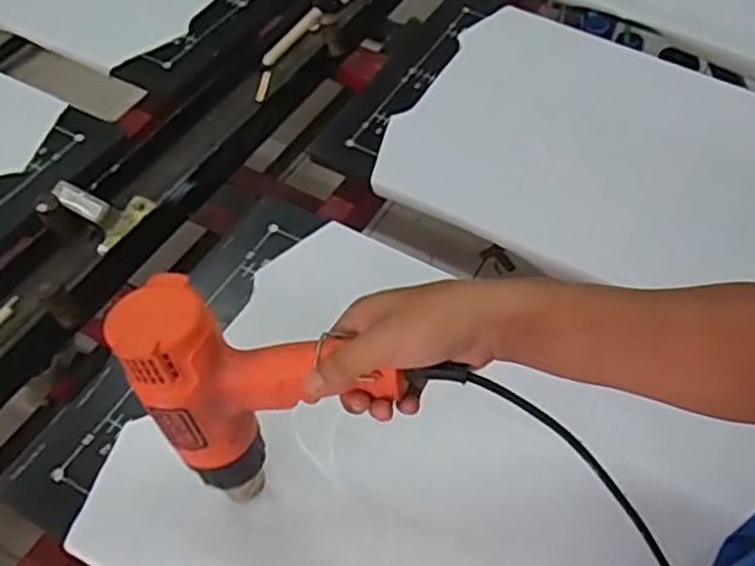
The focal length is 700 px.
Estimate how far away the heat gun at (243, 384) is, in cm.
49.7
